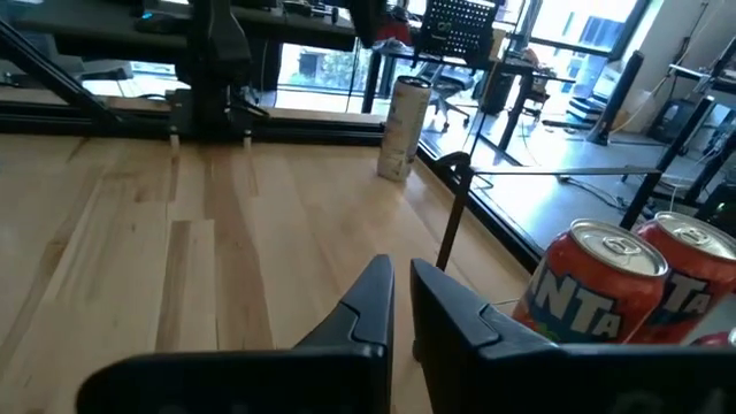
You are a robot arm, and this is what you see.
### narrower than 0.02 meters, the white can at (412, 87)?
no

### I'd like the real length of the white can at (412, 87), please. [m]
Around 0.161 meters, longest side.

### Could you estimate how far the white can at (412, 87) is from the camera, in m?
About 0.537 meters.

